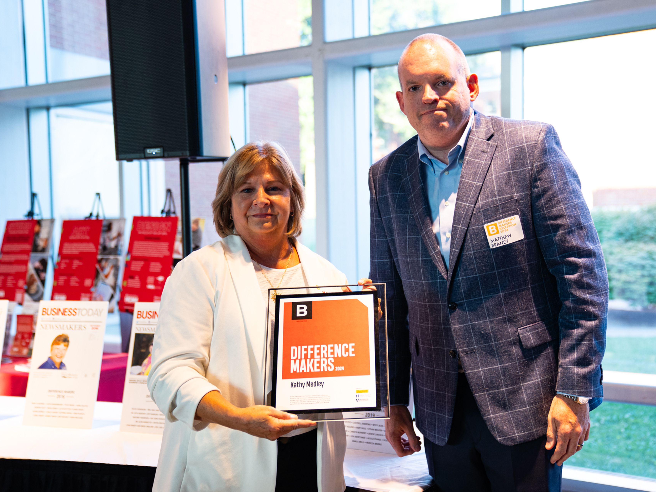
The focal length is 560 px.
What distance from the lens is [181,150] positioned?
252 centimetres

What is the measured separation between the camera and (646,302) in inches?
123

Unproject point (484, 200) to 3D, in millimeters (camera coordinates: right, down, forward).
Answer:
(448, -131, 1605)

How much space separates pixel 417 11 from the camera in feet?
11.5

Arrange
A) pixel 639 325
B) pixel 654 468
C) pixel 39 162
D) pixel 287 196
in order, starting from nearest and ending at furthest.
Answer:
pixel 287 196 < pixel 639 325 < pixel 654 468 < pixel 39 162

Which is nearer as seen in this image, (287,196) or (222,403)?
(222,403)

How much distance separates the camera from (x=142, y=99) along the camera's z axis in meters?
2.57

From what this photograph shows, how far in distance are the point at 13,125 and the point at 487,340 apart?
4.85 m

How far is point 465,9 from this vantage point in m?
3.37

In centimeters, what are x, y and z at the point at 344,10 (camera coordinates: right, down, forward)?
(11, -152, 363)

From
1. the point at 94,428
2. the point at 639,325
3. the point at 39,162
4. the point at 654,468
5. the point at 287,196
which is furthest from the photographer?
the point at 39,162

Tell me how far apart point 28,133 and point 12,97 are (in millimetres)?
446

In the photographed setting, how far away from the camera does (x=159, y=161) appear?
4.83 meters

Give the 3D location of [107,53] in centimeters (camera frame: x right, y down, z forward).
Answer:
(-186, -162, 477)

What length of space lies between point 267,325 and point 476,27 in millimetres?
2279

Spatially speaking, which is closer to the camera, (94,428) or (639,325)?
(94,428)

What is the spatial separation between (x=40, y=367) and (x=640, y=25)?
337 centimetres

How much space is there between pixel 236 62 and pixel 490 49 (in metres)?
1.70

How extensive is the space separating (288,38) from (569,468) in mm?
3265

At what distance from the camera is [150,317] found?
96.8 inches

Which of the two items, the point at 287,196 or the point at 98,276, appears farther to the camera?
the point at 98,276

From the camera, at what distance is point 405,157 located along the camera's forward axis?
1862 mm

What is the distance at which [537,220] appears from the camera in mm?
1570
